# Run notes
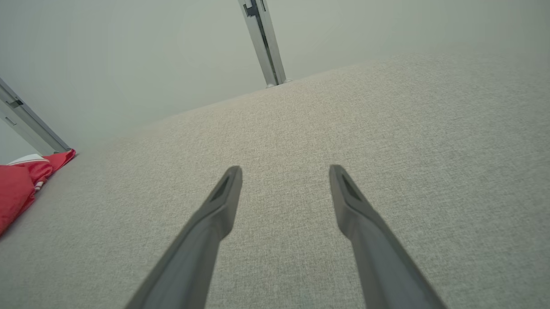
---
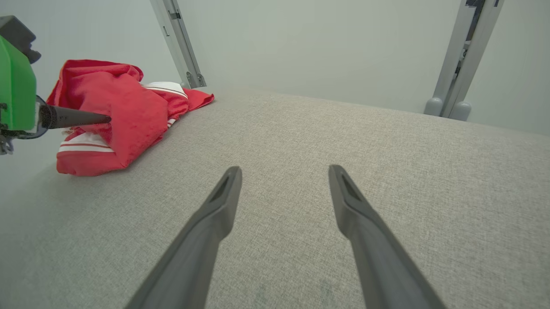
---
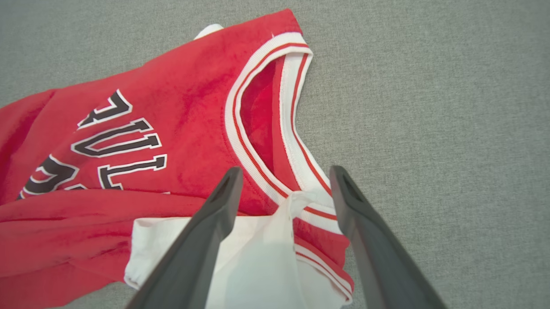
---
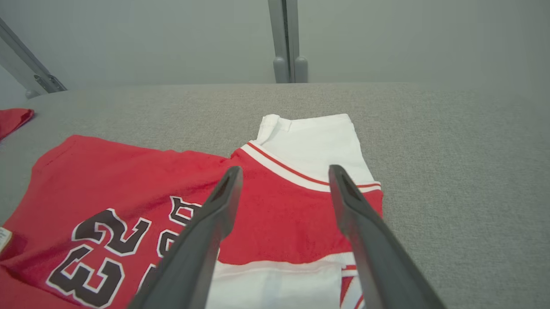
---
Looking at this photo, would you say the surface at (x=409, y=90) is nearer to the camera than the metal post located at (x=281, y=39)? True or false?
True.
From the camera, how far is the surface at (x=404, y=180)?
23.5 cm.
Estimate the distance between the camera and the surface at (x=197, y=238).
6.8 cm.
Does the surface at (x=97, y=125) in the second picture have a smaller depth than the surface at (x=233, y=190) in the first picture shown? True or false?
False.
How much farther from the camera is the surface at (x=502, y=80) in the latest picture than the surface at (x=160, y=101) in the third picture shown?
44.4 cm.
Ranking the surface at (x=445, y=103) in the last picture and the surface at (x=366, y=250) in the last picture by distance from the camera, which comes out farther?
The surface at (x=445, y=103) in the last picture.
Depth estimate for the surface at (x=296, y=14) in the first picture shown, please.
70.4 cm.
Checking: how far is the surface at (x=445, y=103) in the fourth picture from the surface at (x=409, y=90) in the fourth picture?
5.5 cm.
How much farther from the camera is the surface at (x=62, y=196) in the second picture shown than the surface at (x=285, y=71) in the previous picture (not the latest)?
12.9 cm.
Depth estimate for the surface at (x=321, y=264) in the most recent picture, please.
17.3 cm.
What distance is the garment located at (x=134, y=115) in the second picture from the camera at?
32.2 cm.
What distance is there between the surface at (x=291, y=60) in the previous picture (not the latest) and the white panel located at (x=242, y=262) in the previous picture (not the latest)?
14.9 cm.
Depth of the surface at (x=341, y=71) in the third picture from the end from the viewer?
72.4 cm.
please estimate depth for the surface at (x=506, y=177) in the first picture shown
17.7 cm.
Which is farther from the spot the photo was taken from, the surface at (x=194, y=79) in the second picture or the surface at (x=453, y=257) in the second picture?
The surface at (x=194, y=79) in the second picture.
